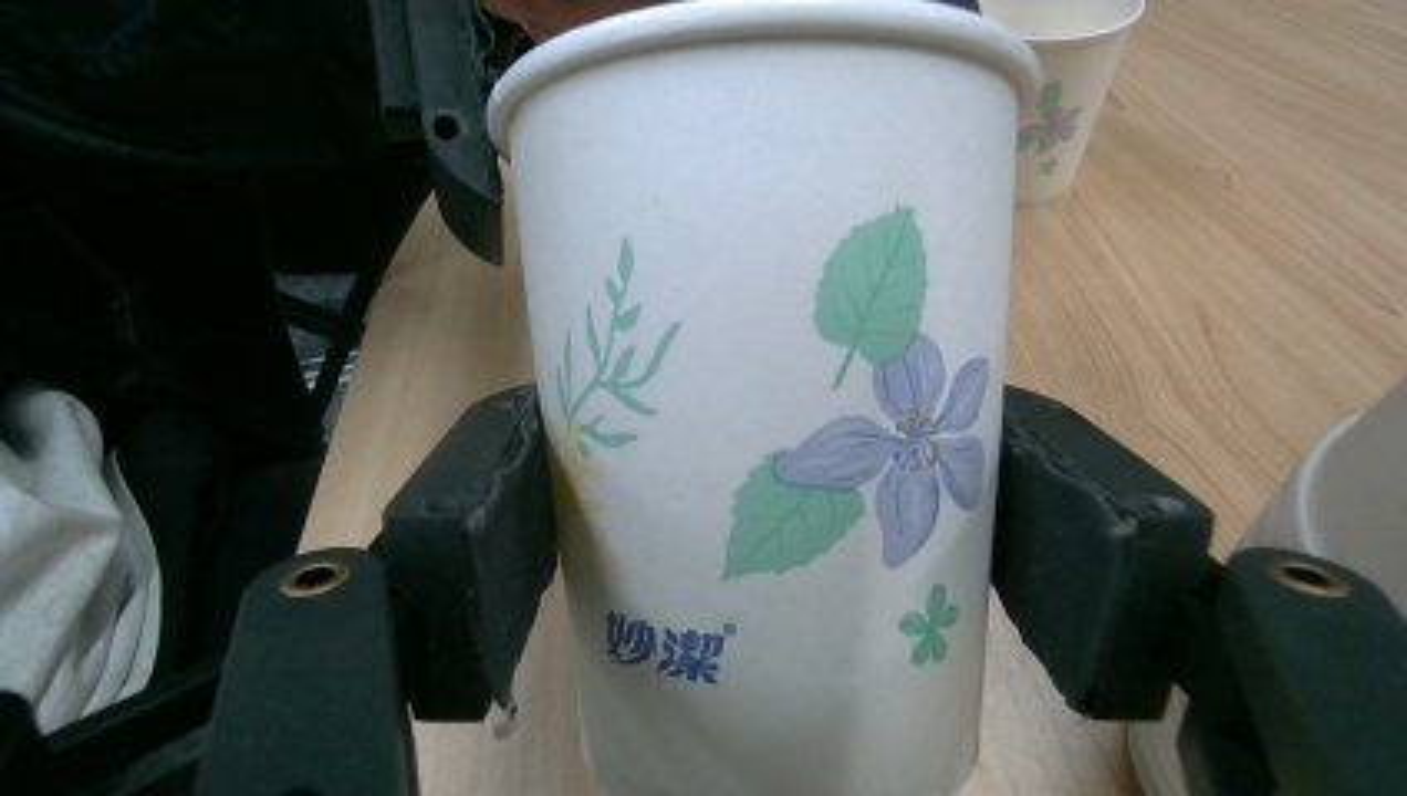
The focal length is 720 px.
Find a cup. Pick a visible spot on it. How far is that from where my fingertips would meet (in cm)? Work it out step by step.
Where the fingertips would meet: pixel (759, 439), depth ≈ 11.2 cm
Cup: pixel (754, 147), depth ≈ 6.4 cm
Forward = object depth - fingertip depth = 6.4 - 11.2 = -4.8 cm
Right of the fingertips ≈ -0.4 cm
Down from the fingertips ≈ -2.9 cm
Distance = √(forward² + right² + down²) = √((-4.8)² + (-0.4)² + (-2.9)²) = 5.6 cm
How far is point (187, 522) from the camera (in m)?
0.295
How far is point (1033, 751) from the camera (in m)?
0.182
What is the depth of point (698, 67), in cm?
6.3
